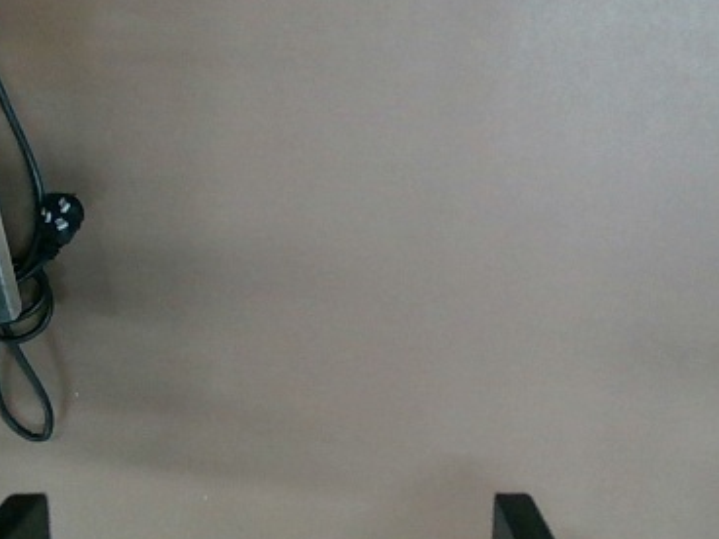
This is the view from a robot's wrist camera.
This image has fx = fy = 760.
[request] Find the distance between point (2, 192) and the camera. Use a full sentence.
[reply] Point (2, 192) is at a depth of 60.9 cm.
[request] how far point (178, 137) from point (497, 233)
Use a full sentence.
[reply] The straight-line distance between point (178, 137) and point (497, 233) is 26.4 cm.
[request] Find the distance between point (485, 288) and the camera. Use a full sentence.
[reply] The range from the camera to point (485, 288) is 61.8 cm.
[request] Estimate how far from the lens point (227, 100) is. Use a full sentence.
[reply] The distance between the lens and point (227, 100) is 58.4 cm.
[request] Estimate, in the real 3D scene, the distance from point (718, 192) to point (485, 288). Tell me briefly.
[reply] Straight-line distance, point (718, 192) to point (485, 288): 19.5 cm.
[request] Say whether point (178, 137) is located less than 100 cm from the camera that shot this. Write 1 for yes and 0 for no.
[reply] 1
